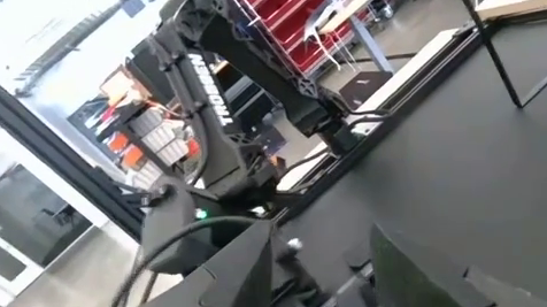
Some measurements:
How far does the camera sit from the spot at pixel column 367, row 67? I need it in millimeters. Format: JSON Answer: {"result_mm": 3485}
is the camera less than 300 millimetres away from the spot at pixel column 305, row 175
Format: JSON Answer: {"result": false}
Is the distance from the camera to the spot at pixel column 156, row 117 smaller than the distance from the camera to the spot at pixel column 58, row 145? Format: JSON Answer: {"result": false}
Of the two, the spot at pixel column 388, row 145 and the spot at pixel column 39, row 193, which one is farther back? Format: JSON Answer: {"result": "spot at pixel column 39, row 193"}
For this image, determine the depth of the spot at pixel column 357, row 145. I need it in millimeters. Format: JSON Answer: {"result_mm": 668}
